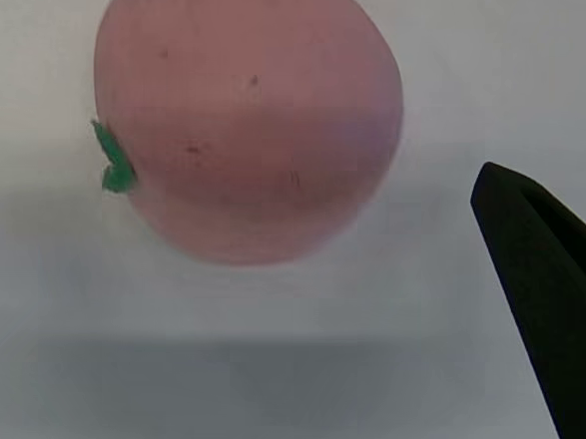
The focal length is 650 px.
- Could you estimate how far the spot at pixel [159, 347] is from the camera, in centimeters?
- Roughly 17.3 cm from the viewpoint.
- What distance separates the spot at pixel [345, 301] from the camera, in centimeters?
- It's about 18.3 cm away.
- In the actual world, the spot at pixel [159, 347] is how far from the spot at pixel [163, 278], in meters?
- Roughly 0.019 m.
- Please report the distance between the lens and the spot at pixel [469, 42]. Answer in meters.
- Depth: 0.188 m.
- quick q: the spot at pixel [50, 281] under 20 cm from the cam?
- Yep
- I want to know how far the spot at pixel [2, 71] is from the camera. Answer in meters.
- About 0.159 m.
